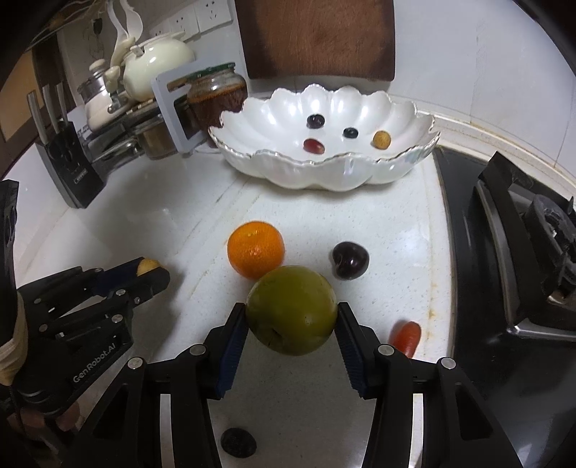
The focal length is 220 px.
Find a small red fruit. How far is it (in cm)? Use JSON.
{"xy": [406, 337], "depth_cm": 12.1}
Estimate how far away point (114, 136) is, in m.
0.466
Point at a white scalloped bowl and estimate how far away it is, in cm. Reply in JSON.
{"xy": [403, 119], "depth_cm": 25.8}
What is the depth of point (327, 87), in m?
0.332
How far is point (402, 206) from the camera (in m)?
0.209
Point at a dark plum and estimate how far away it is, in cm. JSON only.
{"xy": [350, 260], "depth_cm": 15.4}
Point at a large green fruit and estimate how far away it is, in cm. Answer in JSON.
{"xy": [292, 310], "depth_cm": 9.7}
